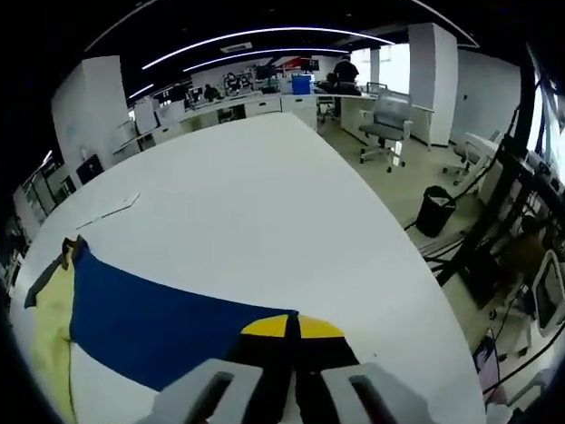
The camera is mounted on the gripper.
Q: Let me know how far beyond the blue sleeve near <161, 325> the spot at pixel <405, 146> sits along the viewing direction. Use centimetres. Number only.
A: 245.8
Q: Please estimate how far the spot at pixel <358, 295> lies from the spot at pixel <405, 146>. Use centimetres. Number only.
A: 336.2
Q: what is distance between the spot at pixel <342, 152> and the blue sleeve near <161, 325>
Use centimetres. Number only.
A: 257.0
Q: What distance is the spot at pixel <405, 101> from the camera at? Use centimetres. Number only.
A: 162.5
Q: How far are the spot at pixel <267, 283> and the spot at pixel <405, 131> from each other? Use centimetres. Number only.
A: 226.7
